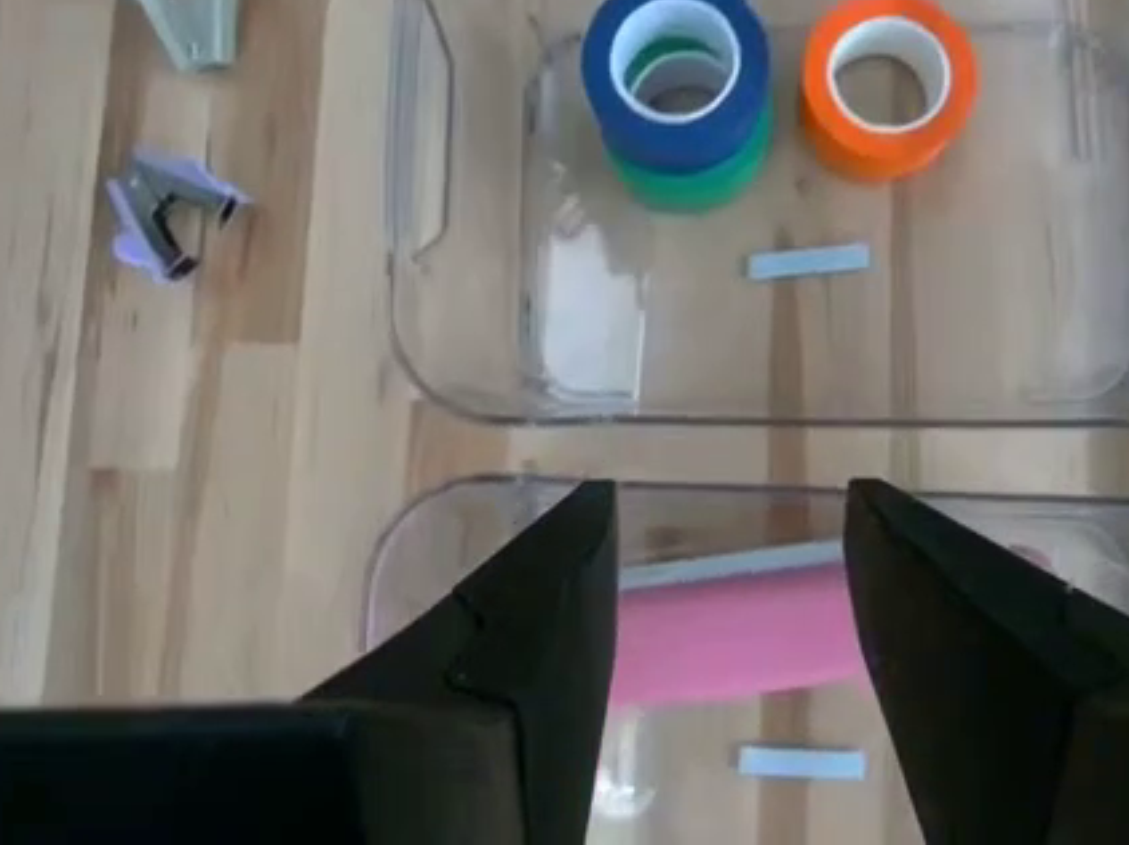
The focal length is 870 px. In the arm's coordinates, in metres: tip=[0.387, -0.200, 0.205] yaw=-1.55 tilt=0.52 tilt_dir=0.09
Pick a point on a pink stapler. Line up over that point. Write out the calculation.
Pink stapler: at (710, 637)
Going straight down, the gripper lands at: (710, 510)
Error right in the image ≈ -0.002 m
Error up in the image ≈ -0.035 m
Image right, in the arm's axes = (cos(yaw), sin(yaw)) = (cos(-1.55), sin(-1.55)) = (0.021, -1.000)
Image up, in the arm's axes = (-sin(yaw), cos(yaw)) = (1.000, 0.021)
Move = error right · image right + error up · image up = -0.002 · (0.021, -1.000) + (-0.035) · (1.000, 0.021) = (-0.035, 0.001) m
Goal = tip + move = (0.387, -0.200) + (-0.035, 0.001) = (0.352, -0.199) m
Distance to move = √((-0.035)² + 0.001²) = 0.035 m
Lined up before moving (within 0.02 m)? 0.035 ≥ 0.02, so no
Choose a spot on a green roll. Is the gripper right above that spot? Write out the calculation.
Green roll: at (699, 193)
Going straight down, the gripper lands at: (710, 510)
Error right in the image ≈ -0.004 m
Error up in the image ≈ 0.113 m
Image right, in the arm's axes = (cos(yaw), sin(yaw)) = (cos(-1.55), sin(-1.55)) = (0.021, -1.000)
Image up, in the arm's axes = (-sin(yaw), cos(yaw)) = (1.000, 0.021)
Move = error right · image right + error up · image up = -0.004 · (0.021, -1.000) + 0.113 · (1.000, 0.021) = (0.113, 0.006) m
Goal = tip + move = (0.387, -0.200) + (0.113, 0.006) = (0.500, -0.194) m
Distance to move = √(0.113² + 0.006²) = 0.113 m
Lined up (within 0.02 m)? 0.113 ≥ 0.02, so no
